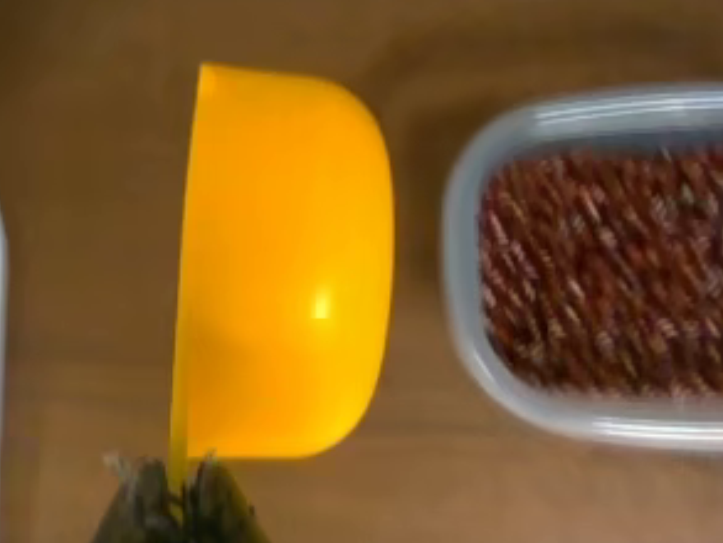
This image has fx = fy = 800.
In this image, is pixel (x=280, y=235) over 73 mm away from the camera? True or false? true
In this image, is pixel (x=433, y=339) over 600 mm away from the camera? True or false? false
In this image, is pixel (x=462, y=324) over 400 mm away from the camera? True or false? false
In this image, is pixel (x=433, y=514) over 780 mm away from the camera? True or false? false
